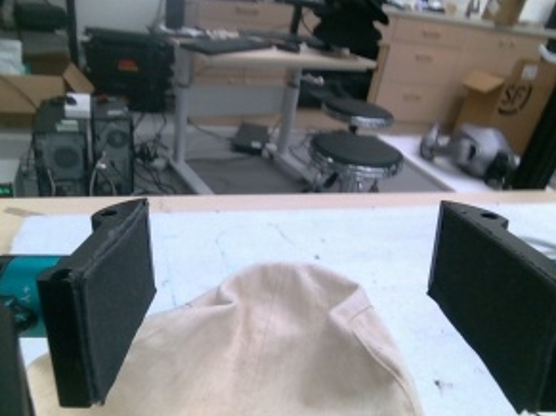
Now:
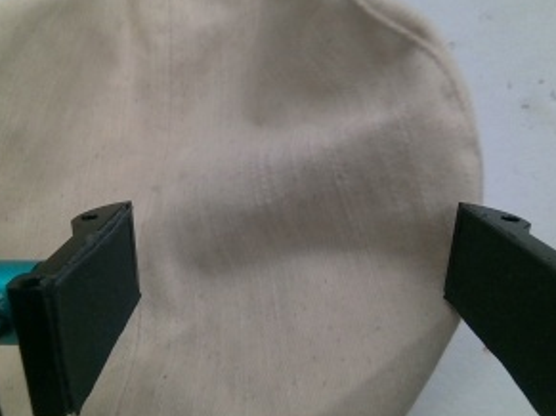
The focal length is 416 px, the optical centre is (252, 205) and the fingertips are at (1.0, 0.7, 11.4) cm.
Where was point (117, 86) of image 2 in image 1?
[226, 359]
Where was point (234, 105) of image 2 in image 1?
[293, 389]
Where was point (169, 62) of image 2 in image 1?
[259, 351]
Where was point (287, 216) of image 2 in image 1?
out of view
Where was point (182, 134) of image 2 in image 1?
[257, 399]
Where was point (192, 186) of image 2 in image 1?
out of view
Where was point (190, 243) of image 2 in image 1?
out of view
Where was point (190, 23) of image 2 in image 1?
[277, 332]
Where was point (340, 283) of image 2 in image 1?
out of view
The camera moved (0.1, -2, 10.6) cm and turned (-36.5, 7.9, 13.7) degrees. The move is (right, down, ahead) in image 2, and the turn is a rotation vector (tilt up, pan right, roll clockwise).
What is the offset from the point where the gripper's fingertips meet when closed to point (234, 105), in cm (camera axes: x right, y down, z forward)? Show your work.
Same point in image 1: (293, 389)
Lens distortion: small
With the camera's turn undone = (293, 389) rotated by (36.5, -7.9, -13.7) degrees = (242, 106)
Parallax in x = 242 − 234 = 8 px, too small to triangulate
Estimated depth ≈ 15.1 cm
Right of the camera = (x − centre x) × depth ÷ focal length = (234 − 252) × 15.1 ÷ 416 = -0.7 cm
Down from the camera = (y − centre y) × depth ÷ focal length = (105 − 205) × 15.1 ÷ 416 = -3.6 cm
From the fingertips = (right, down, depth) − fingertips = (-0.7, -3.6, 15.1) − (1.0, 0.7, 11.4) = (-1.7, -4.3, 3.7) cm
Between the fingers? no
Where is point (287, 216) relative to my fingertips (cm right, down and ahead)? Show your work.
Same point in image 1: out of view, so can't triangulate
Estimated depth ≈ 11.7 cm
Right of the camera = (x − centre x) × depth ÷ focal length = (287 − 252) × 11.7 ÷ 416 = 1.0 cm
Down from the camera = (y − centre y) × depth ÷ focal length = (216 − 205) × 11.7 ÷ 416 = 0.3 cm
From the fingertips = (right, down, depth) − fingertips = (1.0, 0.3, 11.7) − (1.0, 0.7, 11.4) = (0.0, -0.4, 0.3) cm
Between the fingers? yes
